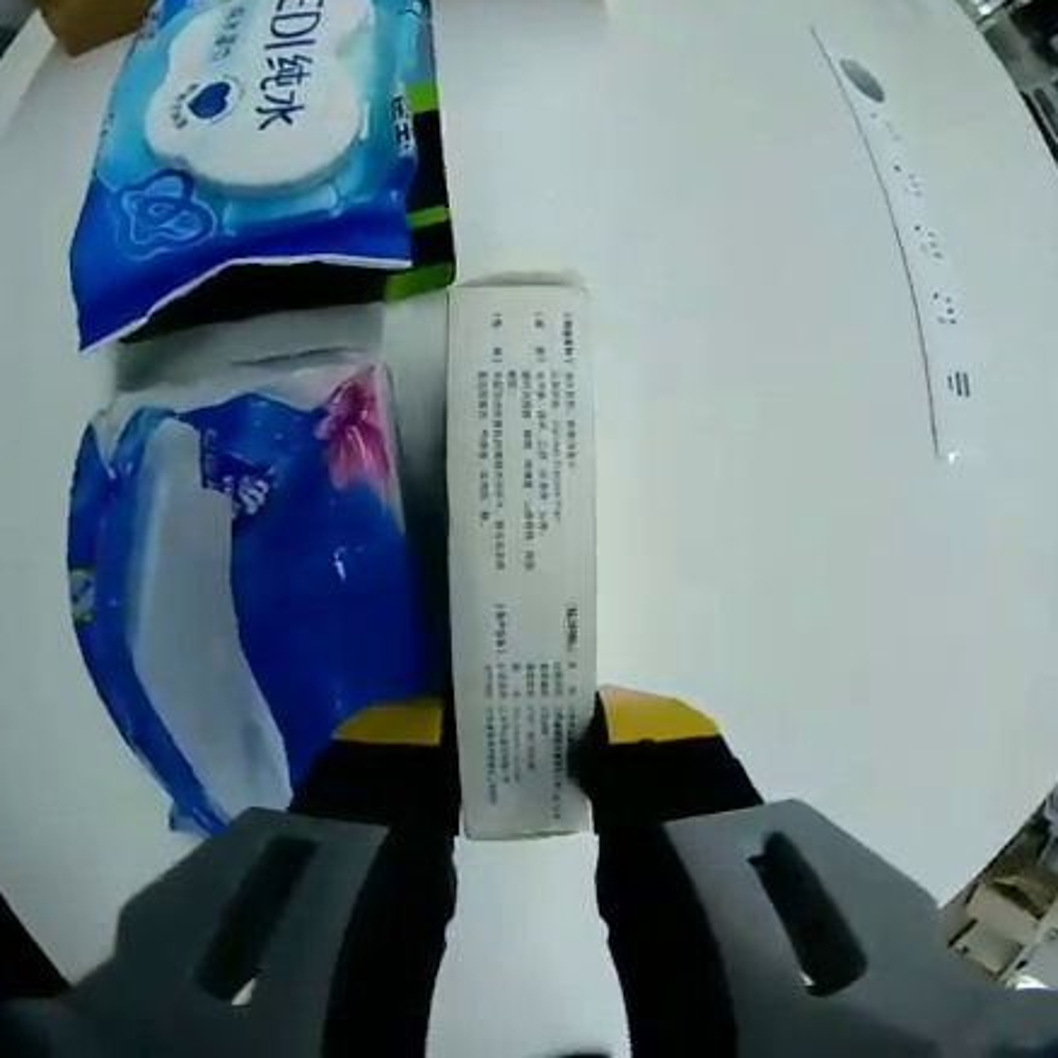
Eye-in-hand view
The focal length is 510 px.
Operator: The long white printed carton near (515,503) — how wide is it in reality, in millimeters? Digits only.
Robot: 28
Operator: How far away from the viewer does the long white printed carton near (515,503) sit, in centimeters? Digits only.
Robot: 9.5
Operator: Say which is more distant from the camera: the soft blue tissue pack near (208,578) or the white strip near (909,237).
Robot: white strip
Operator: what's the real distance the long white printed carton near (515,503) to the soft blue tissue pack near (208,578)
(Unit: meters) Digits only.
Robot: 0.063
